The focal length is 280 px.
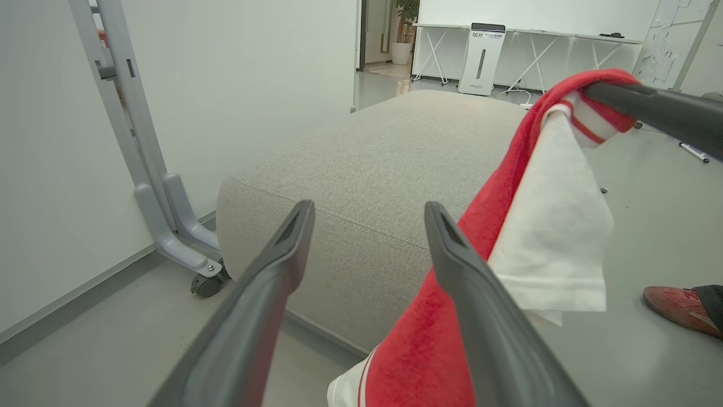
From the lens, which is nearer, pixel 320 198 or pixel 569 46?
pixel 320 198

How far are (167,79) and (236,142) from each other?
9.66 inches

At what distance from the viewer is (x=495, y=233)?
161 mm

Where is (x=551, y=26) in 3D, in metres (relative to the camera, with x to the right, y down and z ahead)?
(2.039, -1.822, 2.901)

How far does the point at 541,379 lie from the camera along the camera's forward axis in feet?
0.164

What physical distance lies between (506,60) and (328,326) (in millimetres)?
3826

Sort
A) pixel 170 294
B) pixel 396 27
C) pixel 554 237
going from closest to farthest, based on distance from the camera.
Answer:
pixel 554 237
pixel 170 294
pixel 396 27

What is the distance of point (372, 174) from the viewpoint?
1.459 ft

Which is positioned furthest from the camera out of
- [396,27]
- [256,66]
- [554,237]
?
[396,27]

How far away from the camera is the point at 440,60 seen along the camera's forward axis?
377.7 cm

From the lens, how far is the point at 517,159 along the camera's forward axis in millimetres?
160

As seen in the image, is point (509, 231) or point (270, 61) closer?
point (509, 231)

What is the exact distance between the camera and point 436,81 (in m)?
3.874

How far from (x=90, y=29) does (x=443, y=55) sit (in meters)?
3.971

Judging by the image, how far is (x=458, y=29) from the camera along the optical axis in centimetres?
348.2

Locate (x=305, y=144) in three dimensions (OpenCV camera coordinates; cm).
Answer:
(-11.1, -10.1, 54.8)

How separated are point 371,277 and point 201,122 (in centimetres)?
61.6

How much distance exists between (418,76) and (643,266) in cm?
377.0

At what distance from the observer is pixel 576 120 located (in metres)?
0.154

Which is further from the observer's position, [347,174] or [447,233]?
[347,174]

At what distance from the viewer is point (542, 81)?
3170mm

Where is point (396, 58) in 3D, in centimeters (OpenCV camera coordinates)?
(59.7, -241.2, 485.8)

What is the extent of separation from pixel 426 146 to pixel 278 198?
29.7cm
